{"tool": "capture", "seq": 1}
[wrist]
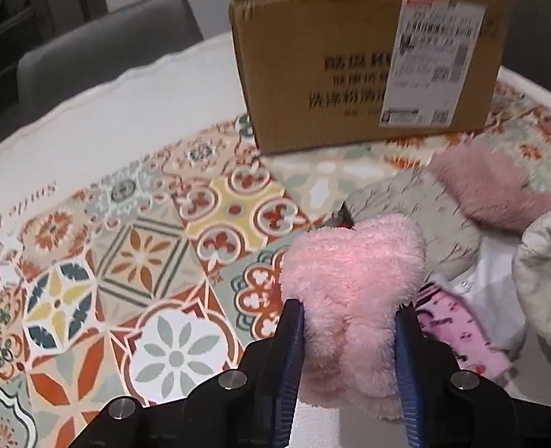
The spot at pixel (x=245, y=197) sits 317 millimetres from the camera.
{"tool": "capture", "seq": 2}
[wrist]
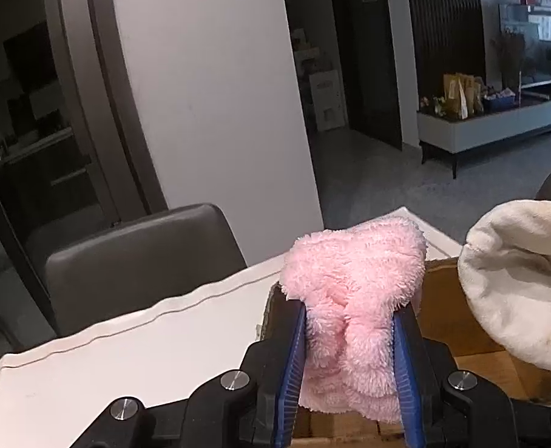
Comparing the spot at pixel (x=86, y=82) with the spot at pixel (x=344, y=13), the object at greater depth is the spot at pixel (x=344, y=13).
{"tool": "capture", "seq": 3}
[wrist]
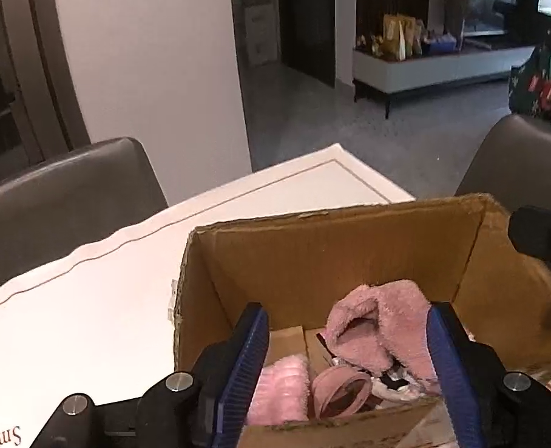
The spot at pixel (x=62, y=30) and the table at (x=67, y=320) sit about 964 millimetres from each other.
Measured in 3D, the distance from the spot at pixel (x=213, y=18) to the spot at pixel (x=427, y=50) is 1588 millimetres.
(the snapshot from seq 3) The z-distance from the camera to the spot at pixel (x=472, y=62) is 2208 millimetres.
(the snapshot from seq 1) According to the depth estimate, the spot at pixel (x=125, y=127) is 443 millimetres from the camera.
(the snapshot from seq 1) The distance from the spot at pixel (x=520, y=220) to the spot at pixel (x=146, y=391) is 267 millimetres.
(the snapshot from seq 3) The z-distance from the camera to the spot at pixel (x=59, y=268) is 467 millimetres.
